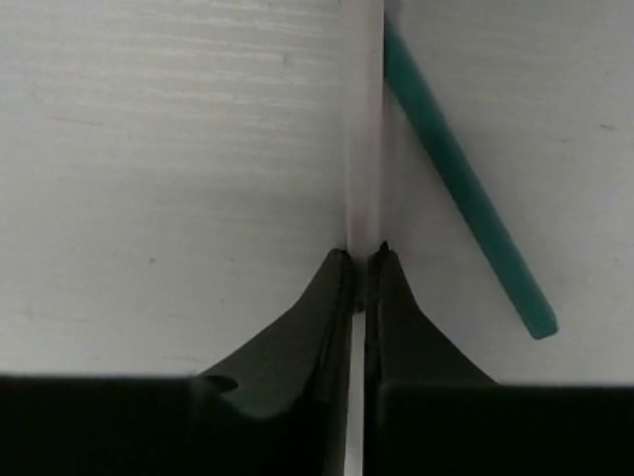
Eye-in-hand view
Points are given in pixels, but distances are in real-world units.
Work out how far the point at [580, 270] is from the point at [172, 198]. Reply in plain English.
The distance separating the point at [580, 270] and the point at [172, 198] is roughly 0.095 m.
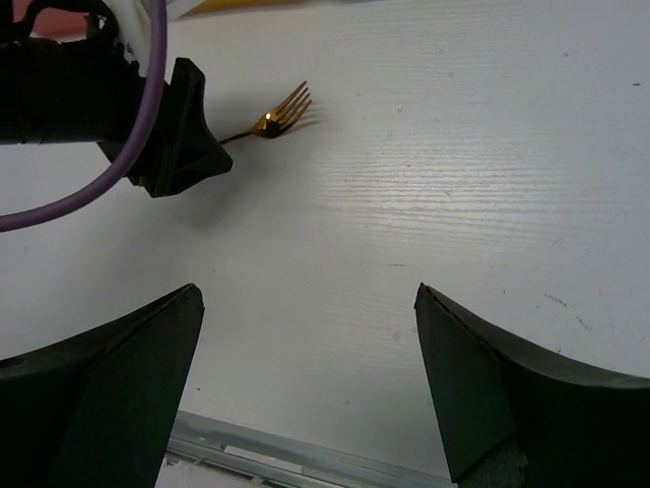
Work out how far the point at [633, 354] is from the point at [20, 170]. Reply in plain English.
The distance separating the point at [633, 354] and the point at [20, 170] is roughly 0.623 m.
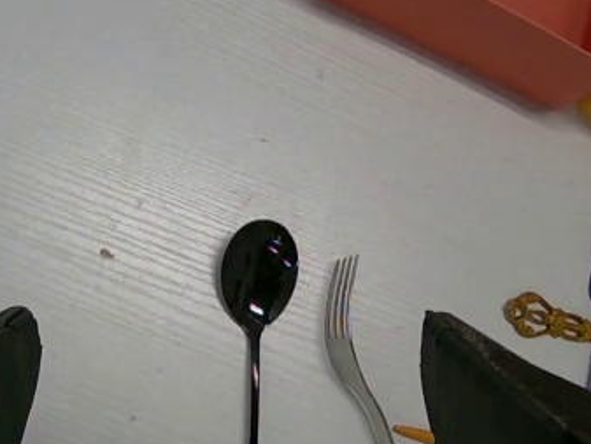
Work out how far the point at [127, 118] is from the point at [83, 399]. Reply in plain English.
The distance separating the point at [127, 118] and the point at [83, 399] is roughly 0.140 m.
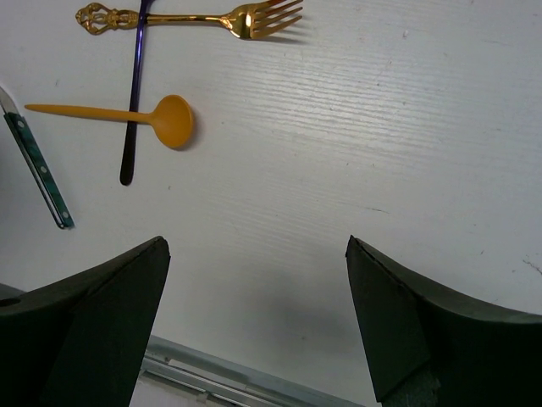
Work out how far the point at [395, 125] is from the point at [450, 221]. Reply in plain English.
The distance separating the point at [395, 125] and the point at [450, 221] is roughly 0.081 m.
